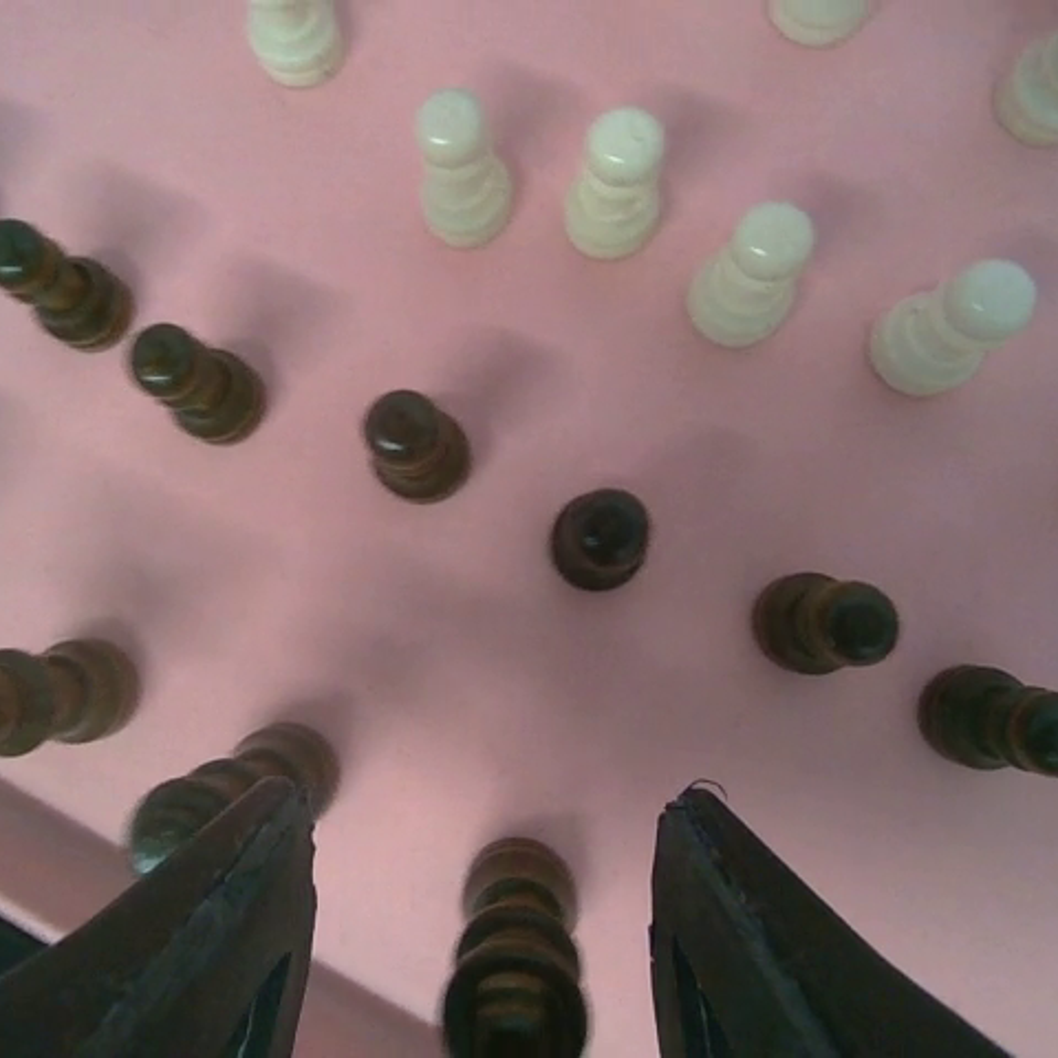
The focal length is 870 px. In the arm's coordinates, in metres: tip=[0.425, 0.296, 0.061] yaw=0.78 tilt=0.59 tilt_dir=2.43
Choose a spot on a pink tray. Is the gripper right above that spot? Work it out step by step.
Pink tray: pixel (492, 699)
Where the gripper would land: (506, 775)
Gap right in the image ≈ -0.002 m
Gap up in the image ≈ 0.012 m
Image right, in the arm's axes = (cos(yaw), sin(yaw)) = (cos(0.78), sin(0.78)) = (0.711, 0.703)
Image up, in the arm's axes = (-sin(yaw), cos(yaw)) = (-0.703, 0.711)
Move = gap right × image right + gap up × image up = -0.002 × (0.711, 0.703) + 0.012 × (-0.703, 0.711) = (-0.010, 0.007) m
Goal = tip + move = (0.425, 0.296) + (-0.010, 0.007) = (0.415, 0.303) m
Distance to move = √((-0.010)² + 0.007²) = 0.012 m
Lined up (within 0.02 m)? 0.012 < 0.02, so yes
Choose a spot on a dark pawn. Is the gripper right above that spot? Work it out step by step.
Dark pawn: pixel (988, 721)
Where the gripper would land: (506, 775)
Gap right in the image ≈ 0.069 m
Gap up in the image ≈ 0.010 m
Image right, in the arm's axes = (cos(yaw), sin(yaw)) = (cos(0.78), sin(0.78)) = (0.711, 0.703)
Image up, in the arm's axes = (-sin(yaw), cos(yaw)) = (-0.703, 0.711)
Move = gap right × image right + gap up × image up = 0.069 × (0.711, 0.703) + 0.010 × (-0.703, 0.711) = (0.042, 0.056) m
Goal = tip + move = (0.425, 0.296) + (0.042, 0.056) = (0.467, 0.352) m
Distance to move = √(0.042² + 0.056²) = 0.070 m
Lined up (within 0.02 m)? 0.070 ≥ 0.02, so no
